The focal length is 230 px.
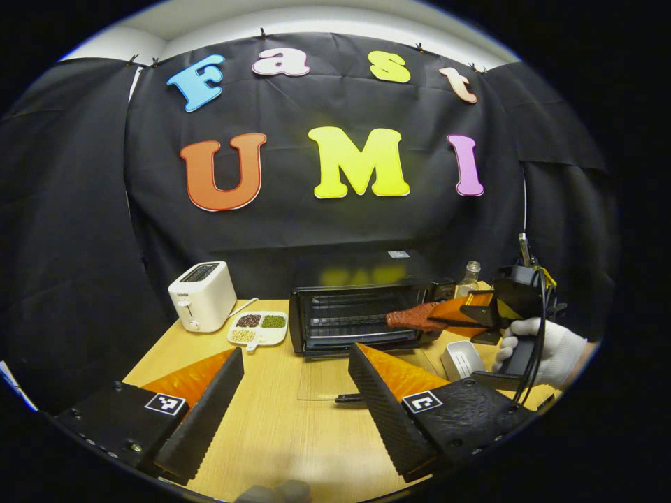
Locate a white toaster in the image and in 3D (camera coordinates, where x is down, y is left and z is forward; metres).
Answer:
[202,295], at (0.126, 0.332, 0.480)

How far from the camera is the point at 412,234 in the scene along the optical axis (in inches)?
32.36

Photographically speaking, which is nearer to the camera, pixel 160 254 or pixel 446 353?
pixel 446 353

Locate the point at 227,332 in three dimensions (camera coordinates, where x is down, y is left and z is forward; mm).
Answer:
(261, 294, 531)

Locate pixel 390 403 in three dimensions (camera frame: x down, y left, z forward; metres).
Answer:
(0.074, -0.028, 0.074)

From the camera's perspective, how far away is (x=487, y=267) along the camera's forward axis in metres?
0.93

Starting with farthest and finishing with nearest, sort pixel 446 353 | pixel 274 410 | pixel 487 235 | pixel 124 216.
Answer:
1. pixel 487 235
2. pixel 124 216
3. pixel 446 353
4. pixel 274 410

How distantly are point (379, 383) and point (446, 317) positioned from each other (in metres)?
0.26

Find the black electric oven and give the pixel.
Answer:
[366,307]

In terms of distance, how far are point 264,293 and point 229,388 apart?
28.26 inches

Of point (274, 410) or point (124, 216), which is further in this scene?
point (124, 216)

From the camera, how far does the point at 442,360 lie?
41.6 centimetres

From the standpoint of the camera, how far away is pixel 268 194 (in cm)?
71.5

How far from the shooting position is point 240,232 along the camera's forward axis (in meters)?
0.71

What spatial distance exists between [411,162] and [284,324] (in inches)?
30.52

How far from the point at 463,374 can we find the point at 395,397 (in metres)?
0.45

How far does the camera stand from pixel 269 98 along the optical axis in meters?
0.62

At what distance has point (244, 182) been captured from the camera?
685 mm

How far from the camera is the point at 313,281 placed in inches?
17.54
